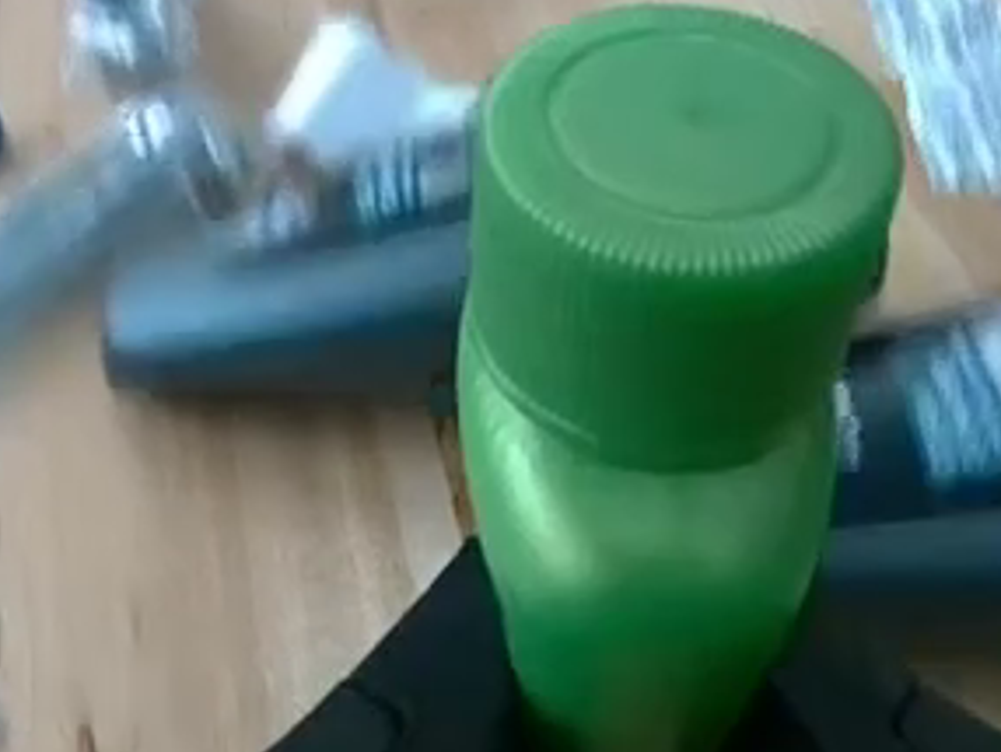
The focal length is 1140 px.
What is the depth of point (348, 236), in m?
0.156
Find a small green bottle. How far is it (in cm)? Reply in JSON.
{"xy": [656, 386], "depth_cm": 5.9}
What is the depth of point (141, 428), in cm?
18.0
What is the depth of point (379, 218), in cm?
15.6
